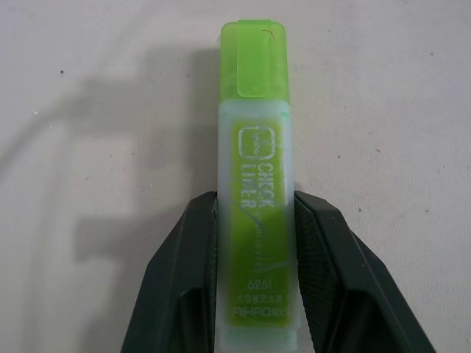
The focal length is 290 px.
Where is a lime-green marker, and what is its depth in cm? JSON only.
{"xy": [257, 184], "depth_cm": 8.8}
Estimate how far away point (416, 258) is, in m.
0.103
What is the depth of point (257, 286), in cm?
8.1
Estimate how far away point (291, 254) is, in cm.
8.4
